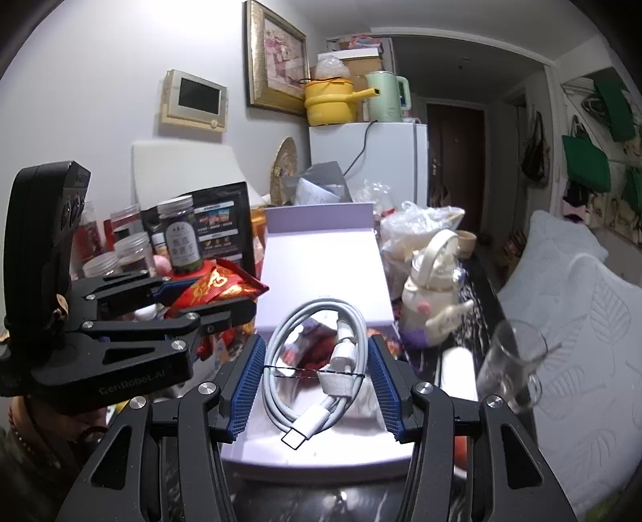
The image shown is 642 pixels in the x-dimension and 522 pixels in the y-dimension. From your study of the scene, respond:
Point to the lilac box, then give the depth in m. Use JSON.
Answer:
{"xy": [321, 438], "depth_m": 0.259}

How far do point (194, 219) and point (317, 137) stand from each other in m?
0.833

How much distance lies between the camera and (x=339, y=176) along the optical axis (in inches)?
23.60

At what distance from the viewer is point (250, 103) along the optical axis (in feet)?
2.173

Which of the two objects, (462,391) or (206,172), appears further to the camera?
(206,172)

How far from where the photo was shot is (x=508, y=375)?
217 millimetres

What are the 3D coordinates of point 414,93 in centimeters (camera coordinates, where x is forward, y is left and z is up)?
(268.2, -143.7, 262.3)

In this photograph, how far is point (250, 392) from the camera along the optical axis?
91 mm

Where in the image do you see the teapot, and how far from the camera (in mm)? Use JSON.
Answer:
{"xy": [431, 289], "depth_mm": 342}

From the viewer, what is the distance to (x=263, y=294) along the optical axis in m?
0.421

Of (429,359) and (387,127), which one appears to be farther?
(387,127)

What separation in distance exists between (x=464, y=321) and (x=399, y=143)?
759 mm

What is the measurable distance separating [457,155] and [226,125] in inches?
139.85

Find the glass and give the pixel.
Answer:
(510,370)

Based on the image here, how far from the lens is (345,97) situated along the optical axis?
819mm

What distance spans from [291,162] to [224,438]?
0.826 m

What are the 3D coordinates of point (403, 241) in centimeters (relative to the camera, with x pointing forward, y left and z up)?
(45.1, -16.7, 6.2)

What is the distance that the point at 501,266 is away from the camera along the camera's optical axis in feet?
6.535

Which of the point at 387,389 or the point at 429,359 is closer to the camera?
the point at 387,389

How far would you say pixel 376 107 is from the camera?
2.783 feet

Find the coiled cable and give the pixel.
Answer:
(317,363)
